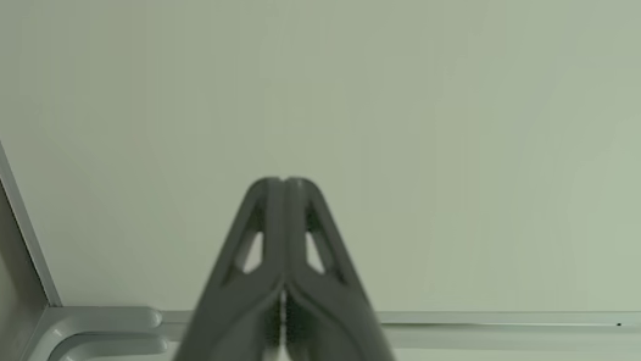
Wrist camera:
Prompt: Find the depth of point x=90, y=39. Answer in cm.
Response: roughly 67 cm

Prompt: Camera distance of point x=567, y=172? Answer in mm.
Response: roughly 745 mm

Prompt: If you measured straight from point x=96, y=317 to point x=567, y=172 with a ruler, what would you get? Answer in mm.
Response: roughly 725 mm

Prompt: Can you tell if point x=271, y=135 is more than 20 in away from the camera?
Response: yes

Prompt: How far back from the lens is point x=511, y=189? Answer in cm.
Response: roughly 76 cm

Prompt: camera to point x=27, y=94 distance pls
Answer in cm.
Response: roughly 71 cm

